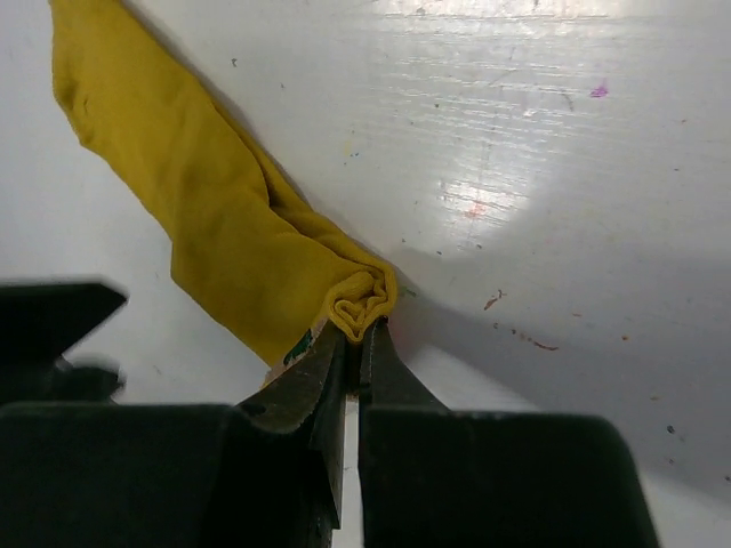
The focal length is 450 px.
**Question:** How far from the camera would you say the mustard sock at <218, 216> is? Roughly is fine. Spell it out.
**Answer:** Seventeen centimetres

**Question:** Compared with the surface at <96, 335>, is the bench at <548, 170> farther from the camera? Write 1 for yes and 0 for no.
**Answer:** 0

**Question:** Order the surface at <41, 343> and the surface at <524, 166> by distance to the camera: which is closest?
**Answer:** The surface at <524, 166>

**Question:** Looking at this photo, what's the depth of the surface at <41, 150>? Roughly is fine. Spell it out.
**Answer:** Twenty-nine centimetres

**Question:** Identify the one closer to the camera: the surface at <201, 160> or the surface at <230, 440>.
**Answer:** The surface at <230, 440>

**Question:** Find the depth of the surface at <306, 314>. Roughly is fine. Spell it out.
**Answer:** Seventeen centimetres

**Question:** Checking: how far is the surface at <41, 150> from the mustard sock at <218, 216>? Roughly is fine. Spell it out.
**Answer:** Twenty centimetres

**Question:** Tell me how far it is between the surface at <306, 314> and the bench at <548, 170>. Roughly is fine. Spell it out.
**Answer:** Ten centimetres

